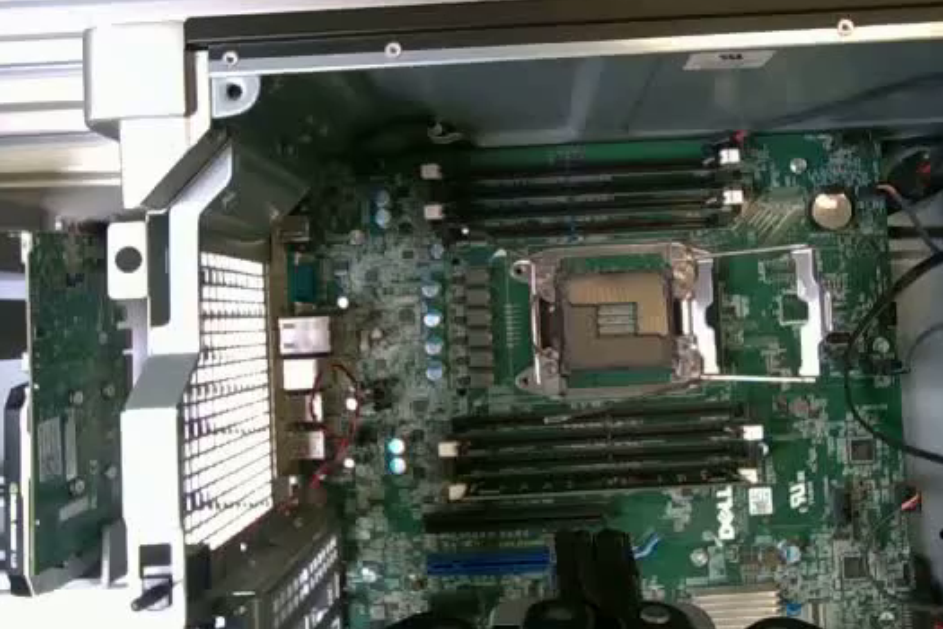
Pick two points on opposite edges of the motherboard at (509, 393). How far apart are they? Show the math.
Actual size ~ 27.7 cm
Edges: (278, 393), (840, 395)
Apparent size = sqrt((840 - 278)**2 + (395 - 393)**2) = 562 px
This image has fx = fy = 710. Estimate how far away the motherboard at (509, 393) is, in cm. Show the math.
Depth = focal length * actual size / apparent size = 710 * 27.7 / 562 = 35.0 cm
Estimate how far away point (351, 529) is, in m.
0.355
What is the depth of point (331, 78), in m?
0.229
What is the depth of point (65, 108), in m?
0.388
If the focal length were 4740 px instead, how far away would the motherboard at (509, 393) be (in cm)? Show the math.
Depth = focal length * actual size / apparent size = 4740 * 27.7 / 562 = 233.6 cm
